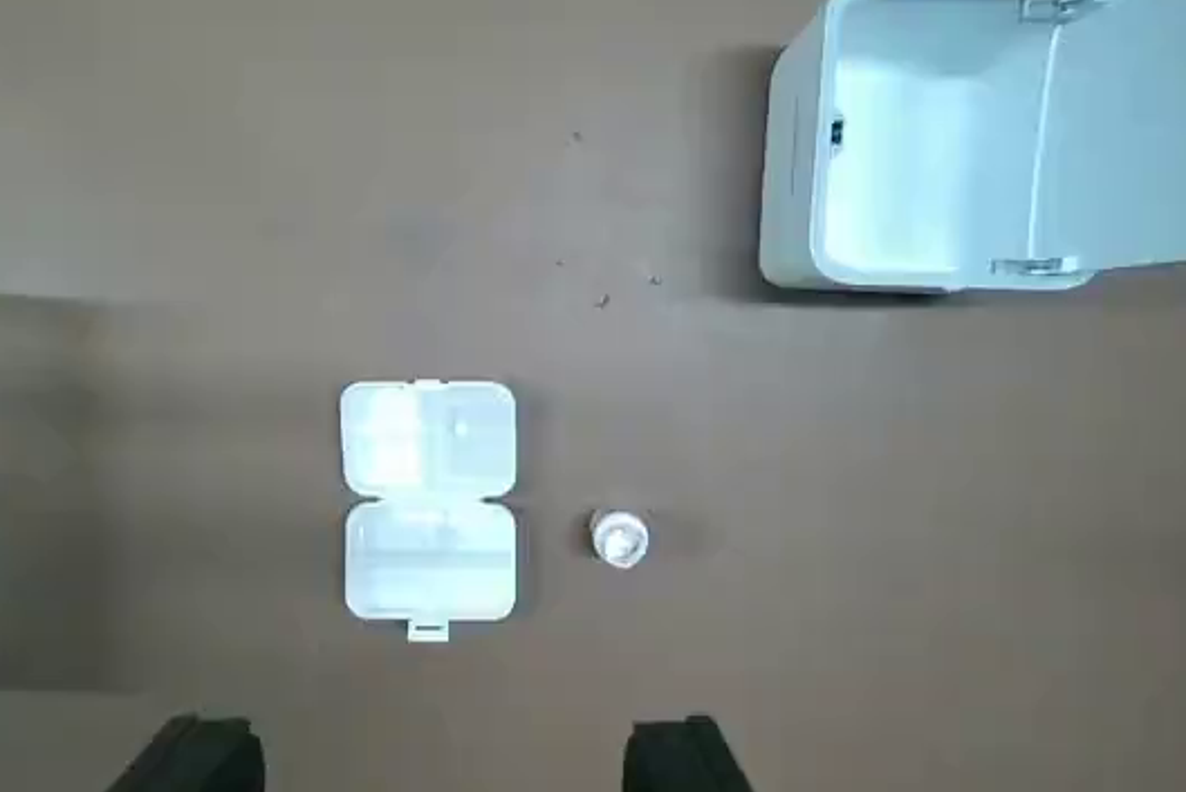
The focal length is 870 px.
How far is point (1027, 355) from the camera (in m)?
0.55
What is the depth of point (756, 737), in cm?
59.8
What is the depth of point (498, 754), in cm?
60.3
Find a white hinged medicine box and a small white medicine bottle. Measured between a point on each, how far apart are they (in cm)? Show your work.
White hinged medicine box: at (429, 505), depth ≈ 56.2 cm
Small white medicine bottle: at (622, 544), depth ≈ 53.0 cm
Offset across the image ≈ 12.2 cm
Depth offset = 56.2 − 53.0 = 3.2 cm
Distance = √(offset across the image² + depth offset²) = √(12.2² + 3.2²) = 12.6 cm
